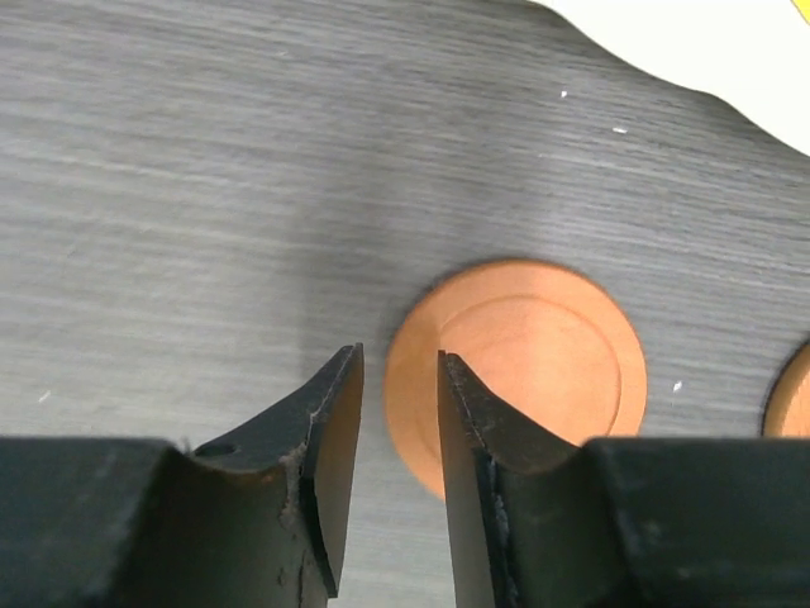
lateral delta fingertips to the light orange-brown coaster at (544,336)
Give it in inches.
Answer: 1.9 in to the right
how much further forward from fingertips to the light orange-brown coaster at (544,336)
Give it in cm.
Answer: 1.5 cm
